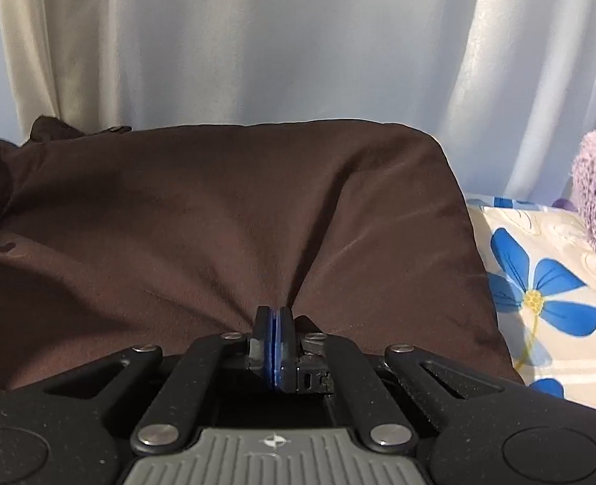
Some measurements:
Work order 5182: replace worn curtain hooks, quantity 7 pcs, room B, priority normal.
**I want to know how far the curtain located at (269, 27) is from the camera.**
13.3 inches.

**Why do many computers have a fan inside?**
The fan moves air through the computer to keep its parts from overheating.

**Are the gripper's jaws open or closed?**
The gripper's jaws are closed or very nearly closed.

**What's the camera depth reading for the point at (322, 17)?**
13.2 inches.

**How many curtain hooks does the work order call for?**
7 pcs

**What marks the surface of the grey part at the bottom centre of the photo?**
It has raised parallel ridges and a small light-coloured symbol near its top edge.

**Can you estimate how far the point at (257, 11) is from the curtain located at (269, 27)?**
0.8 inches.

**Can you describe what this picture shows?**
A black and grey gripper is in front of a large piece of brown fabric, with pale curtains behind it and a patterned cloth to the right.

